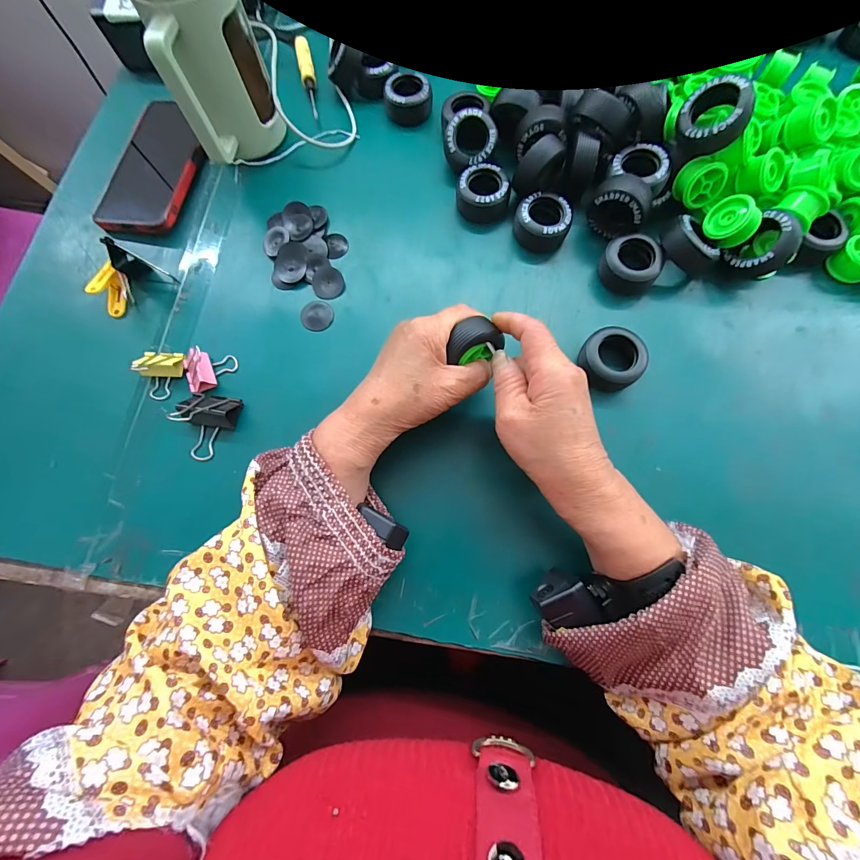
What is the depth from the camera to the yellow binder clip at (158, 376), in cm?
30.5
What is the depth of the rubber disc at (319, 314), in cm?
32.9
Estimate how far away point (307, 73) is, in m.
0.401
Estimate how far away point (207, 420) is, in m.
0.269
